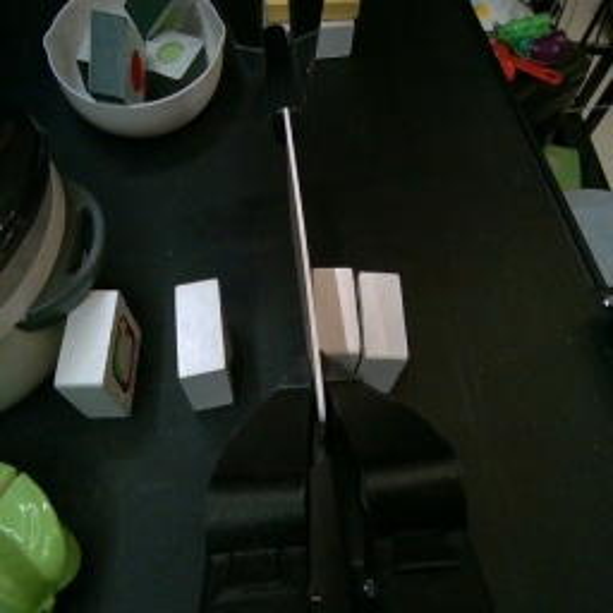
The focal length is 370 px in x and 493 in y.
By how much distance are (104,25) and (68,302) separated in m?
0.113

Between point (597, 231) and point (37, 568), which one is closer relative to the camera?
point (37, 568)

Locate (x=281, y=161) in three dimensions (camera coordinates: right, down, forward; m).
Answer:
(-0.011, -0.068, 0.227)

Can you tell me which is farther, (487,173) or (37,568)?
(487,173)

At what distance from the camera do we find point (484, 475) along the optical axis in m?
0.164

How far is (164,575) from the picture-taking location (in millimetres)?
143

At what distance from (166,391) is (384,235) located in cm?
13.1

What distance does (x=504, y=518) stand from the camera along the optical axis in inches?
6.23

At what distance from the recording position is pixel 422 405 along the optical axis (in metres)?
0.175

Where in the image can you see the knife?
[300, 266]

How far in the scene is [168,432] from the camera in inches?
6.41

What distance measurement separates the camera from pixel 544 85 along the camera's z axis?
41.9 centimetres

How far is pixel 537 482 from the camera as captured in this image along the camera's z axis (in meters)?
0.165

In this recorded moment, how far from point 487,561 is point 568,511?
0.044 metres

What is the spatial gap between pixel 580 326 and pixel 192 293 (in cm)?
20.0

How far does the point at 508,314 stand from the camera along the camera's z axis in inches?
7.76

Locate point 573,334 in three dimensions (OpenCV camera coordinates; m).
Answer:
(0.145, 0.010, 0.195)

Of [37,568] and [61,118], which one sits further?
[61,118]
